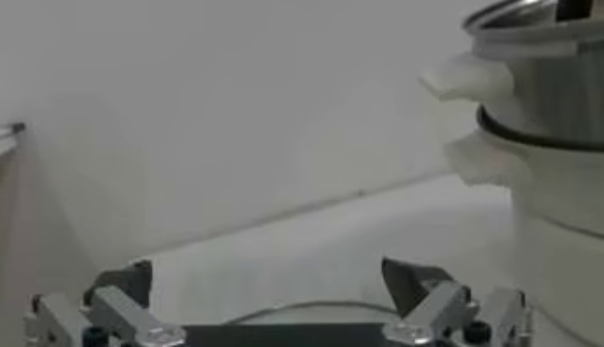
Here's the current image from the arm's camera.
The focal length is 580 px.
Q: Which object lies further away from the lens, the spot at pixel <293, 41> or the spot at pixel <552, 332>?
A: the spot at pixel <293, 41>
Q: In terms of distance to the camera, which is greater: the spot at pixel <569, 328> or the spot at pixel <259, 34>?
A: the spot at pixel <259, 34>
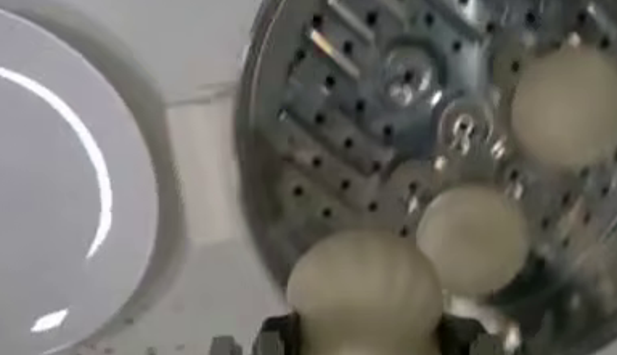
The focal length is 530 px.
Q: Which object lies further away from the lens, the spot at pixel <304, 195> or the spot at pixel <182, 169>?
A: the spot at pixel <182, 169>
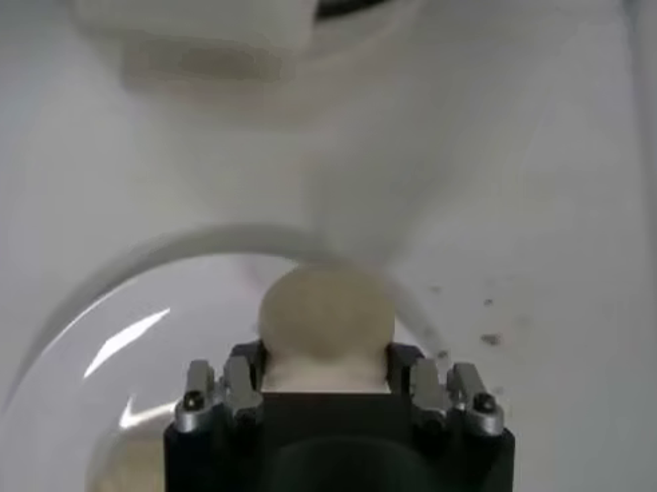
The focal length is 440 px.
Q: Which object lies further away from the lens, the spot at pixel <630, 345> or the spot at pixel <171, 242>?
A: the spot at pixel <630, 345>
